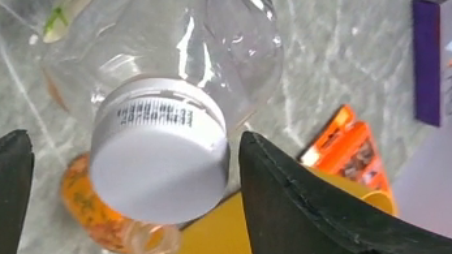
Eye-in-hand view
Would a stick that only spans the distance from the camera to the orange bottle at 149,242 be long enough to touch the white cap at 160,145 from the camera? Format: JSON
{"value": "yes"}

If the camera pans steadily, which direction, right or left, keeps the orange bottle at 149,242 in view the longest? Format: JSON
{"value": "left"}

